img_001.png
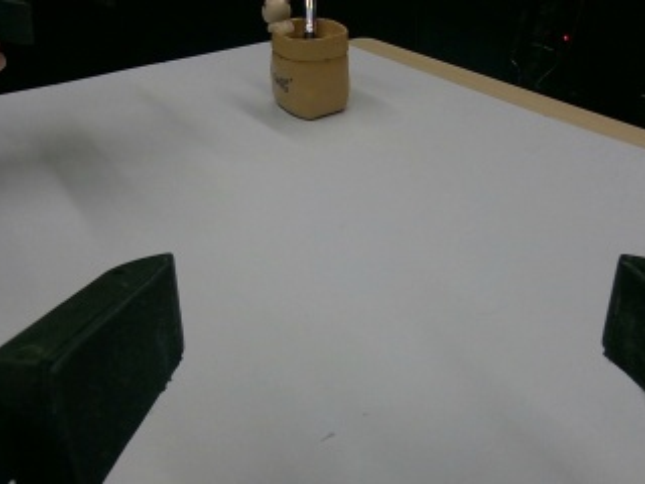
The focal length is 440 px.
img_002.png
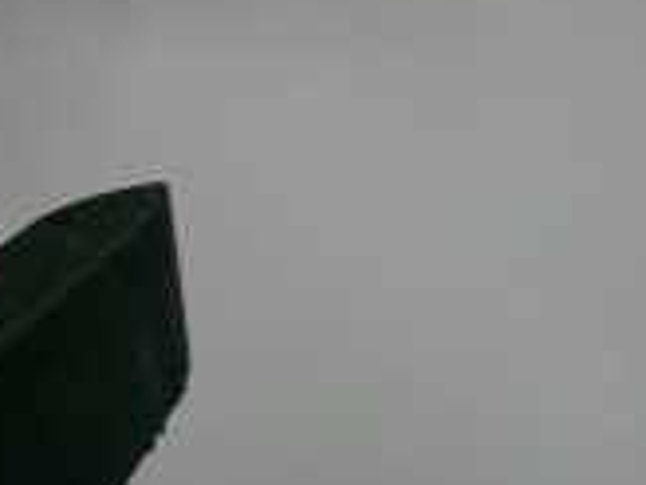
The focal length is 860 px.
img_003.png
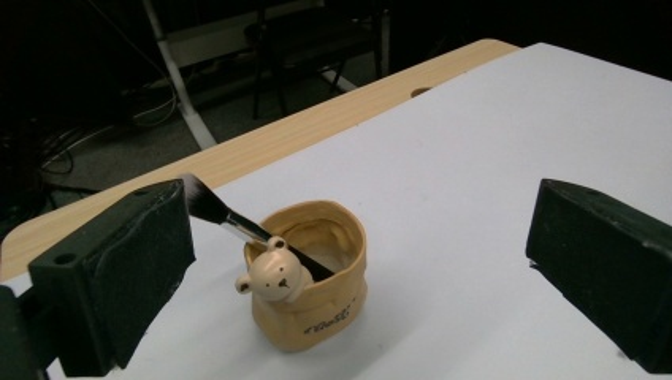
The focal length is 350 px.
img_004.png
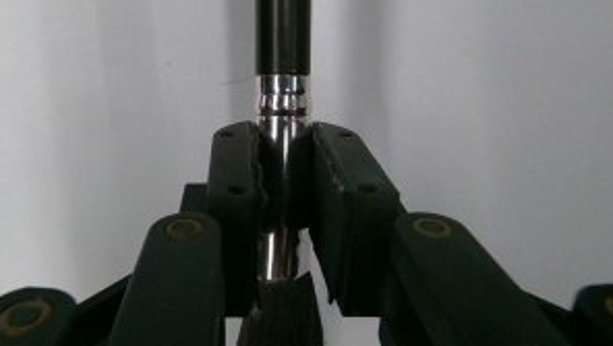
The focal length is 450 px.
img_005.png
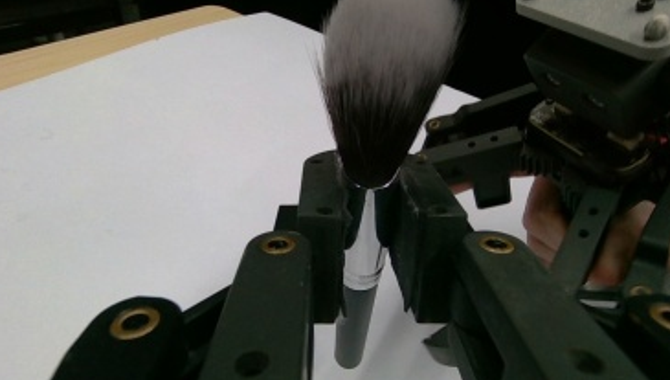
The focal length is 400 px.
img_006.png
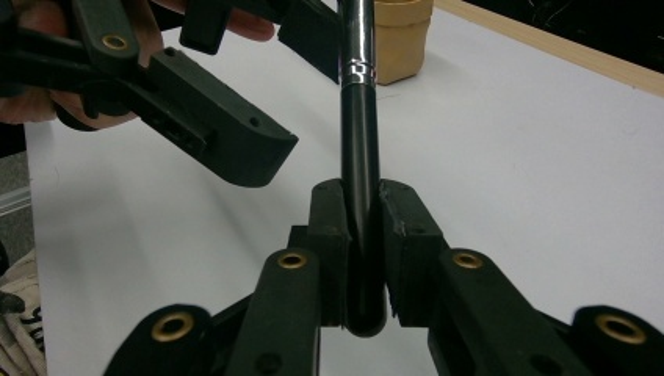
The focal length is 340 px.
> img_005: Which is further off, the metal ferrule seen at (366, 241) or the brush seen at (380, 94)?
the metal ferrule
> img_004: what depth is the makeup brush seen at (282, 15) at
85 mm
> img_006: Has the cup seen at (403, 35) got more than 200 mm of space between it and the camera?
yes
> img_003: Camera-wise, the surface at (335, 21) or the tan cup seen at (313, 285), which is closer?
the tan cup seen at (313, 285)
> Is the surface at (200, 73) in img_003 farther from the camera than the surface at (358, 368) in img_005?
yes
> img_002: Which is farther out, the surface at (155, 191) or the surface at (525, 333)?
the surface at (525, 333)
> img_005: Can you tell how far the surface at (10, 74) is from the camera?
384 mm
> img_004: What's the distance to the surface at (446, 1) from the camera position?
140 mm
